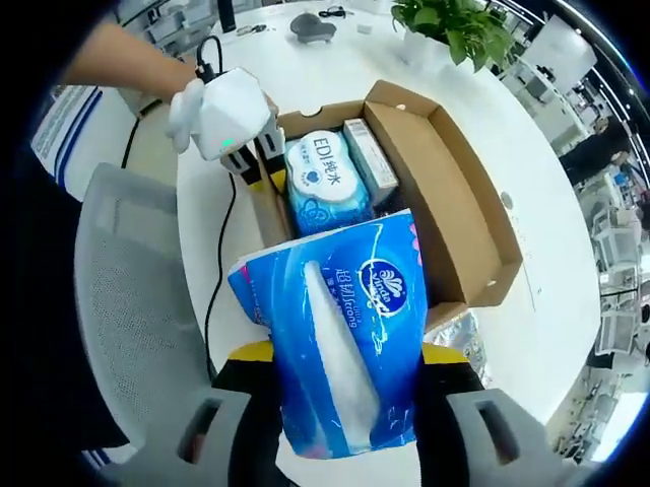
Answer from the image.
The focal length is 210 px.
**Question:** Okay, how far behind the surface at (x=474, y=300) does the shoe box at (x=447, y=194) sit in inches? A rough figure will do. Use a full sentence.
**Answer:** Relative to the surface at (x=474, y=300), the shoe box at (x=447, y=194) is further back by 2 in.

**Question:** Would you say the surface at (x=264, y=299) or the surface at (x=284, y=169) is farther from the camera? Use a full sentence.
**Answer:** Of the surface at (x=264, y=299) and the surface at (x=284, y=169), the more distant from the viewpoint is the surface at (x=284, y=169).

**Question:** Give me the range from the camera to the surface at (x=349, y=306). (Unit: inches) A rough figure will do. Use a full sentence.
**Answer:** Relative to the camera, the surface at (x=349, y=306) sits at a depth of 3 in.

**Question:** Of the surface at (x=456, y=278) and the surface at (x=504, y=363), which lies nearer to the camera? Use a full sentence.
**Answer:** Between the surface at (x=456, y=278) and the surface at (x=504, y=363), the one more in the foreground is the surface at (x=456, y=278).

